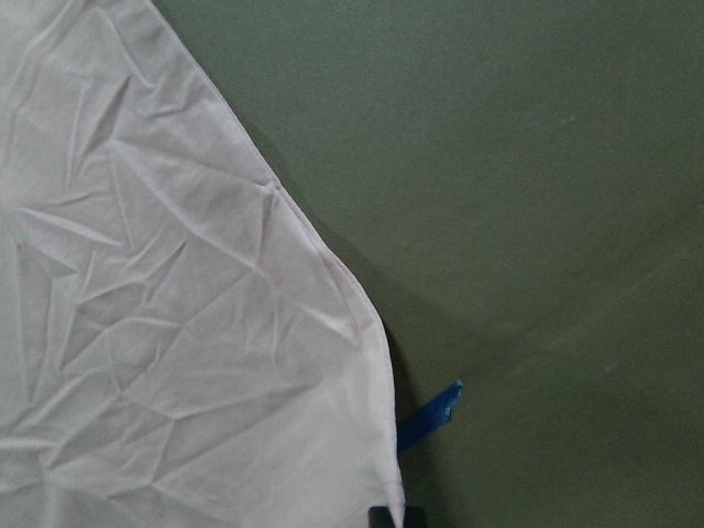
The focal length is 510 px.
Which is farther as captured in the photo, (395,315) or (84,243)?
(84,243)

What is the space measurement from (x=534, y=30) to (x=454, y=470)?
167 mm

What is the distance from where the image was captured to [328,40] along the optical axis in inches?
7.88

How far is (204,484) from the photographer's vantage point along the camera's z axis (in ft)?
0.722

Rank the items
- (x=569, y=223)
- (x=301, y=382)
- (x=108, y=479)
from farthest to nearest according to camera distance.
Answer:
(x=108, y=479) > (x=301, y=382) > (x=569, y=223)

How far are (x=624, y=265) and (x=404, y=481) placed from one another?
11.6cm

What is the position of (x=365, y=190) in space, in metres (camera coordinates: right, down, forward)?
(0.005, -0.028, 0.200)

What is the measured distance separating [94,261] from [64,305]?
0.025 meters

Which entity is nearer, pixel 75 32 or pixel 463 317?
pixel 463 317

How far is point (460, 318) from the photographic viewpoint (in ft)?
0.637

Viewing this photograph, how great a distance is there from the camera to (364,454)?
200 mm

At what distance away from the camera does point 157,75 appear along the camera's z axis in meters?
0.216

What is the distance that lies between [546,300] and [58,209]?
210 mm

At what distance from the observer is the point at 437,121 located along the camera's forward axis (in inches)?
7.60

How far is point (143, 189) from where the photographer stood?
219 millimetres

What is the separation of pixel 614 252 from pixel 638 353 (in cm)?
3.7

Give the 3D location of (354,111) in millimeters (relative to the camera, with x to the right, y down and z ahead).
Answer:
(1, -59, 199)

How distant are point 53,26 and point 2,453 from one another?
198 mm

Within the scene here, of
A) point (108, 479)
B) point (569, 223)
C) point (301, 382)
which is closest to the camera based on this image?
point (569, 223)

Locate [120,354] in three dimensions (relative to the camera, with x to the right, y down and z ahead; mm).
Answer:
(-103, 41, 225)

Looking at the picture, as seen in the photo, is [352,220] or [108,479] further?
[108,479]

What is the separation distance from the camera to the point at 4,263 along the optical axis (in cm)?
23.4

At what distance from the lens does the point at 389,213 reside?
0.198 m
